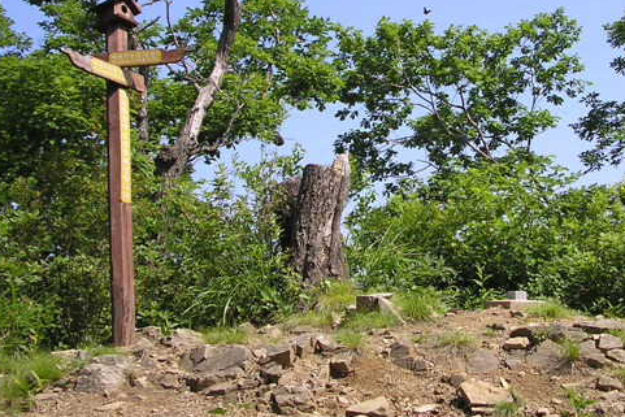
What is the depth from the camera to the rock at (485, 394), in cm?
510.2
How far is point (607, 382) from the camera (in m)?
5.172
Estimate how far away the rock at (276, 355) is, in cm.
583.2
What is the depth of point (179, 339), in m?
6.598
